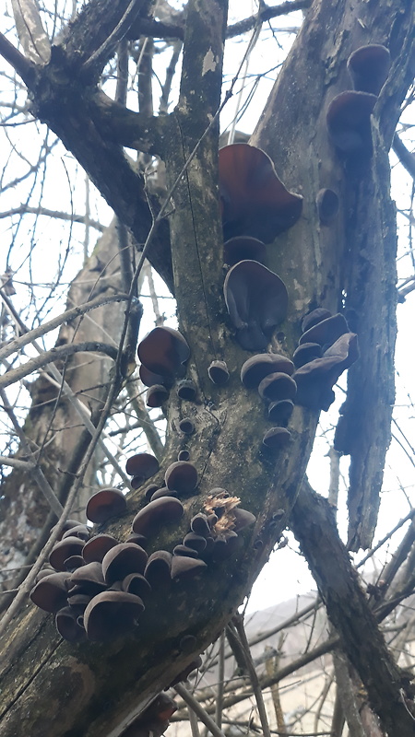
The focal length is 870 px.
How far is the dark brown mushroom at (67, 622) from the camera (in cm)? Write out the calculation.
Edges: (60, 609), (77, 642)
Actual size ≈ 2.5 cm
Size in the image = √((77 − 60)² + (642 − 609)²) = 37 px
Distance from the camera = focal length × actual size / size in the image = 870 × 2.5 / 37 = 58.8 cm
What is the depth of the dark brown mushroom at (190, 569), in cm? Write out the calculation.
Edges: (170, 567), (206, 566)
Actual size ≈ 2.4 cm
Size in the image = √((206 − 170)² + (567 − 566)²) = 36 px
Distance from the camera = focal length × actual size / size in the image = 870 × 2.4 / 36 = 58.0 cm
